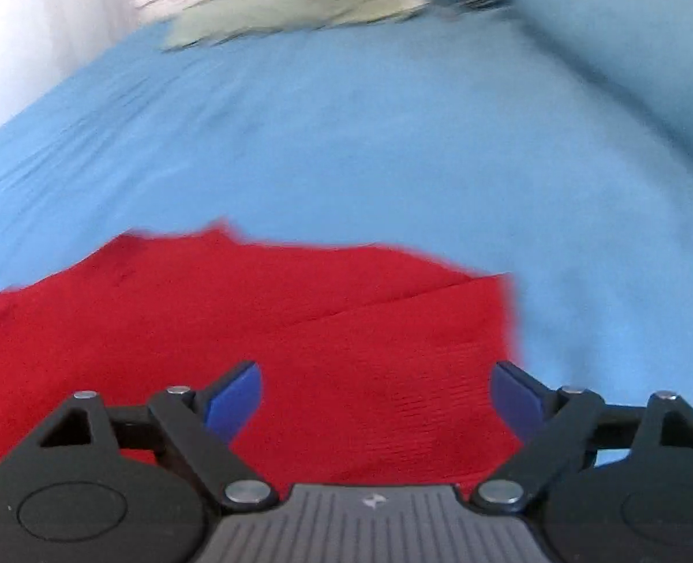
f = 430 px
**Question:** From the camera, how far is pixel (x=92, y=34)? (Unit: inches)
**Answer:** Approximately 41.8 in.

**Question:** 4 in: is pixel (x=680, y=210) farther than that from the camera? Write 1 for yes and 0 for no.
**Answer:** 1

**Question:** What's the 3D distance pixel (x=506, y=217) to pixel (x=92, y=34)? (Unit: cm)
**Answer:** I get 144.2 cm.

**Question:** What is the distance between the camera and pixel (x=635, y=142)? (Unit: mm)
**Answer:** 379 mm from the camera.

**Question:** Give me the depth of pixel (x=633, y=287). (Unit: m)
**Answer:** It's 0.234 m away.

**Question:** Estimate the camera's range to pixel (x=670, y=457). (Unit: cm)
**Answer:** About 5.5 cm.

